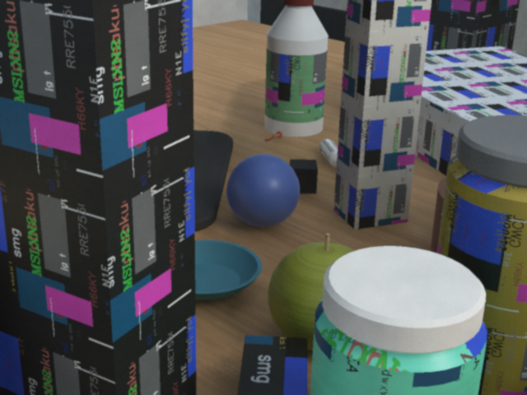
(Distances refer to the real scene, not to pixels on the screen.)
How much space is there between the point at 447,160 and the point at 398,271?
0.410 m

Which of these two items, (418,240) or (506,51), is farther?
(506,51)

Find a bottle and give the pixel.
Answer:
[296,72]

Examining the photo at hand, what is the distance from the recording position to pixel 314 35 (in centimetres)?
78.8

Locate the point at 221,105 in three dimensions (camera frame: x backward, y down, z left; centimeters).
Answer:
(-91.7, -10.6, 4.8)

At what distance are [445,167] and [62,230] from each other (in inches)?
19.71

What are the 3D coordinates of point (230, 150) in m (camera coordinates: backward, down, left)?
(-0.755, -0.045, 0.032)

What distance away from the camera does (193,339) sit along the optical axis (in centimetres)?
35.2

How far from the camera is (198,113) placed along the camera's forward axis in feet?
2.907

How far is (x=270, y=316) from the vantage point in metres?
0.501

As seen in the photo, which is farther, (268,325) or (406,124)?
(406,124)

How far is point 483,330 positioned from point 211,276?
0.246 metres

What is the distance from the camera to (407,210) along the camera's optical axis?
63.0cm

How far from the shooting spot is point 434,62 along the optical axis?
0.876 metres

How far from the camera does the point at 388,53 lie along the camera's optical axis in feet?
1.871

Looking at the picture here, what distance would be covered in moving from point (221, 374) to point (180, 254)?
0.457 feet

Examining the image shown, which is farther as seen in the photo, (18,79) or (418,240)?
(418,240)

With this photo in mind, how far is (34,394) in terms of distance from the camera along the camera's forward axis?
0.336 metres

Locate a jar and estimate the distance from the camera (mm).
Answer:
(398, 325), 299 mm
